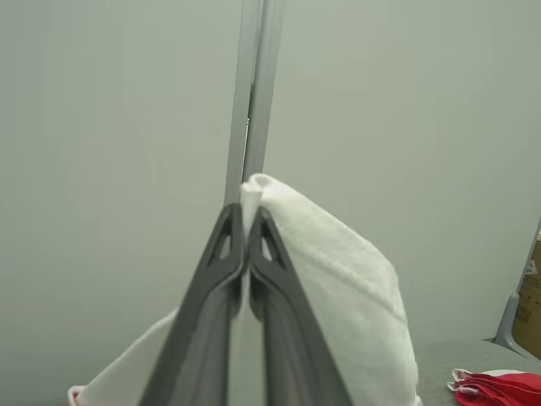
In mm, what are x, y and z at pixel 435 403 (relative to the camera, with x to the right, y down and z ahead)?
(186, 226, 401)

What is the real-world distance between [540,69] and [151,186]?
60.5 centimetres

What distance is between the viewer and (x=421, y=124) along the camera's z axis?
0.47 meters

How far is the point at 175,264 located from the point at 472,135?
449 mm

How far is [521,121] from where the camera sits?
56.5 centimetres

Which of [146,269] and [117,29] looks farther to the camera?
[146,269]

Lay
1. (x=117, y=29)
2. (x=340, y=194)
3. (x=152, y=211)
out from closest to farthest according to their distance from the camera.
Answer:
(x=117, y=29), (x=152, y=211), (x=340, y=194)

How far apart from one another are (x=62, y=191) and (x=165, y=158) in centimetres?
10.9

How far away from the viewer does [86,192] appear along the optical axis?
33.4 centimetres

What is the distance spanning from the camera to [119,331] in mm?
386

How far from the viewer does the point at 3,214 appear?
308mm

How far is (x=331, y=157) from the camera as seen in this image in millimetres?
436

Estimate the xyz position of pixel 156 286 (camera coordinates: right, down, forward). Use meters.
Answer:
(-0.133, 0.098, 0.390)

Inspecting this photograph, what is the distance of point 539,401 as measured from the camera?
0.34m

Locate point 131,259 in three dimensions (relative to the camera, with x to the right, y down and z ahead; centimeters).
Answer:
(-15.5, 6.4, 37.0)

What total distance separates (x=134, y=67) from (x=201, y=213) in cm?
16.9

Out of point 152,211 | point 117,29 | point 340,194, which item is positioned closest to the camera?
point 117,29

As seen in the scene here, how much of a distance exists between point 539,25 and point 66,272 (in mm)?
717

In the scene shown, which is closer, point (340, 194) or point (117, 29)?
point (117, 29)

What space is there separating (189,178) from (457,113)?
0.38 metres

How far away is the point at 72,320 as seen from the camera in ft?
1.18

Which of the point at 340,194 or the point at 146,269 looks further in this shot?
the point at 340,194

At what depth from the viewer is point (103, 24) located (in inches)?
11.82
